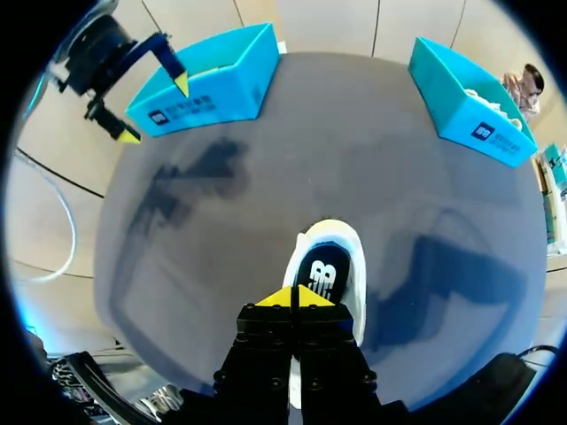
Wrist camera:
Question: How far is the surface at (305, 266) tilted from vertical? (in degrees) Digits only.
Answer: 52

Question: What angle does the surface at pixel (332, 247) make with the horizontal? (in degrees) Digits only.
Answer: 57

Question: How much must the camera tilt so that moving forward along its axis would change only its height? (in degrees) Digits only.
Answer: 19

